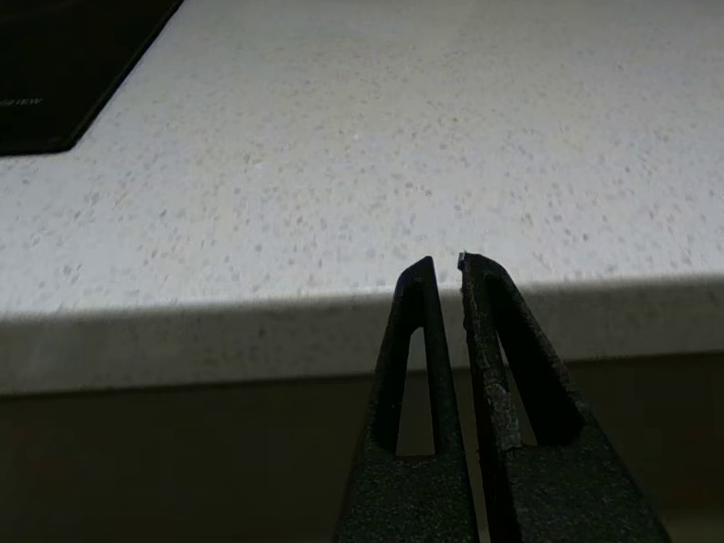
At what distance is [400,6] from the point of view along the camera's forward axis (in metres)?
0.401

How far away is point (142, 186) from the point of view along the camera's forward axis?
249 millimetres

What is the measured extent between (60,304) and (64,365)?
0.88 inches

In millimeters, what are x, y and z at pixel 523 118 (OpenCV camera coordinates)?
(74, -70, 271)

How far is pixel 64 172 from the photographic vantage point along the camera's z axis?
0.264 m

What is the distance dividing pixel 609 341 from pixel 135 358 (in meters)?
0.160

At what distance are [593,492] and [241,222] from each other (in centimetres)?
17.5

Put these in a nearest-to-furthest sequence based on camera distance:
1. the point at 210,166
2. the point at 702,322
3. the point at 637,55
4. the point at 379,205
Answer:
the point at 702,322, the point at 379,205, the point at 210,166, the point at 637,55

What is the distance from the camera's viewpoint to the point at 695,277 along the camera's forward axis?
18.4 centimetres

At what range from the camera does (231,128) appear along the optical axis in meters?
0.283

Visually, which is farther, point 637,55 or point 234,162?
point 637,55

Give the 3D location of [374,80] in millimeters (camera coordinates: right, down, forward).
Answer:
(7, -98, 312)

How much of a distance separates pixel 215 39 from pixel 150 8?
0.251ft

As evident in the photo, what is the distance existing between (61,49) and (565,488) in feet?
1.271

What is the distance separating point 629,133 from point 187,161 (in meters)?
0.191

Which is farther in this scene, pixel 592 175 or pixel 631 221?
pixel 592 175

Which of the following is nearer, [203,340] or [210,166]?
[203,340]

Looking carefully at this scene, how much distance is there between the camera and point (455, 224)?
21.3cm

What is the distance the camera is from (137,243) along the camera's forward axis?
0.220m

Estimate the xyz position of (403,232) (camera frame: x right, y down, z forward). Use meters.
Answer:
(0.015, -0.013, 0.212)

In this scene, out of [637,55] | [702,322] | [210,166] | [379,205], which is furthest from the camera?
[637,55]

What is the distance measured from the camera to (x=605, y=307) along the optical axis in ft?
0.626

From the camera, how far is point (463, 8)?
0.391m
